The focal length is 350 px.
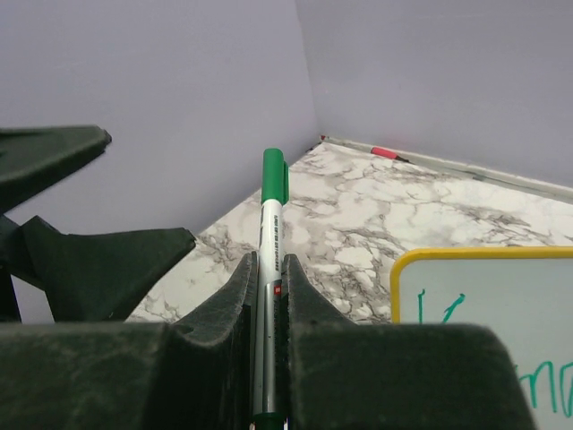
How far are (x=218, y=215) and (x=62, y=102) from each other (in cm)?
32.7

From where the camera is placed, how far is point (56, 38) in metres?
0.43

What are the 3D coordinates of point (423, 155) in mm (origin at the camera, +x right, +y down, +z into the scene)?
(260, -120, 676)

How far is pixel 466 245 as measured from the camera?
481 mm

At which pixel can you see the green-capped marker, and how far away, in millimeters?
(274,184), 175 millimeters

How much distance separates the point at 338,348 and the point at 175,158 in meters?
0.61

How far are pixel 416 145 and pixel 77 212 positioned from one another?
1.971 feet

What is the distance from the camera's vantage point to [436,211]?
21.46 inches

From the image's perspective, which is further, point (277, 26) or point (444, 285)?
point (277, 26)

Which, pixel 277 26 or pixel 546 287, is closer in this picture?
pixel 546 287

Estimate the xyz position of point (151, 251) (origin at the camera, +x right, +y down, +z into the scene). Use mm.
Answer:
(-71, 17, 180)

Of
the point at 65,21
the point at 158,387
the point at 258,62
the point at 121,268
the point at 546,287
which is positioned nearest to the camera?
the point at 158,387

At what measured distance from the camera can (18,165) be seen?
11.4 centimetres

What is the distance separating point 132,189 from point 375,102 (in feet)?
1.57

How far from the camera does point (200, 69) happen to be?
57.9 centimetres

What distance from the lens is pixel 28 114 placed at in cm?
43.5

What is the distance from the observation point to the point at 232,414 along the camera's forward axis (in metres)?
0.07

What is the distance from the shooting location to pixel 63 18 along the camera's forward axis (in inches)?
16.94
